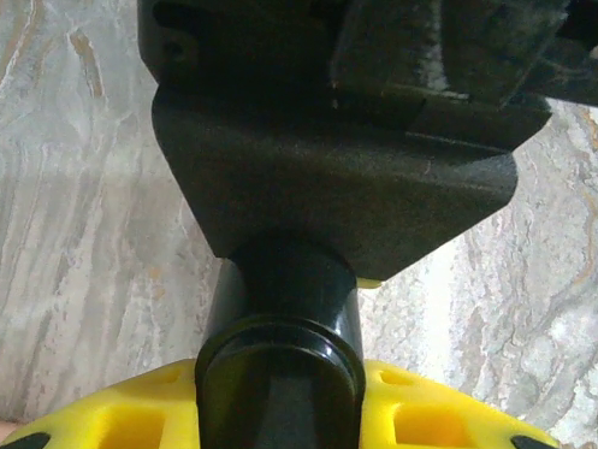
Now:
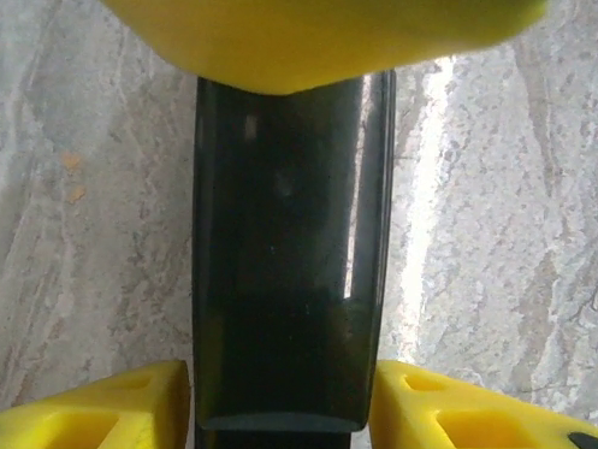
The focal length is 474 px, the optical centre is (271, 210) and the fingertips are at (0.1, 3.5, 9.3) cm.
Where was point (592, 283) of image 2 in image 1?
[510, 326]
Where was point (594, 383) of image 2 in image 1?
[519, 396]
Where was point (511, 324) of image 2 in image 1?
[455, 359]
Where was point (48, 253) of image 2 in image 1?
[144, 332]
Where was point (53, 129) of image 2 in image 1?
[142, 253]
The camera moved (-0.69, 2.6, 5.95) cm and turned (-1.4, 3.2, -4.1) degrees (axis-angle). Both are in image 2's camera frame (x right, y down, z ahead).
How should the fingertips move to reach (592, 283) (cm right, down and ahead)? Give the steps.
Same point in image 1: (510, 326)
Lens distortion: small
With the camera's turn undone = (510, 326) rotated by (1.4, -3.2, 4.1) degrees = (468, 326)
Disparity in x = 468 - 592 = -124 px
Pixels from centre = 468 - 271 = 197 px
Depth = (focal length * move right - pixels from centre * move ahead) / disparity = (474 * (-0.69) - 197 * 5.95) / (-124) = (-327.06 - 1172.15) / (-124) = -1499.21 / (-124) = 12.1 cm
Right of the camera = (x - centre x) * depth / focal length = (592 - 271) * 12.1 / 474 = 8.2 cm
Down from the camera = (y - centre y) * depth / focal length = (283 - 210) * 12.1 / 474 = 1.9 cm
Offset = (right, down, depth) - fingertips = (8.2, 1.9, 12.1) - (0.1, 3.5, 9.3) = (8.1, -1.6, 2.8) cm
Between the fingers? no
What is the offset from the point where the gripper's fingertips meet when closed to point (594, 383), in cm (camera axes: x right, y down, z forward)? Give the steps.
Same point in image 1: (519, 396)
Lens distortion: small
With the camera's turn undone = (519, 396) rotated by (1.4, -3.2, 4.1) degrees = (471, 394)
Disparity in x = 471 - 594 = -123 px
Pixels from centre = 471 - 271 = 200 px
Depth = (focal length * move right - pixels from centre * move ahead) / disparity = (474 * (-0.69) - 200 * 5.95) / (-123) = (-327.06 - 1190) / (-123) = -1517.06 / (-123) = 12.3 cm
Right of the camera ~ 8.5 cm
Down from the camera ~ 4.6 cm
Offset = (right, down, depth) - fingertips = (8.5, 4.6, 12.3) - (0.1, 3.5, 9.3) = (8.4, 1.1, 3.0) cm
Between the fingers? no
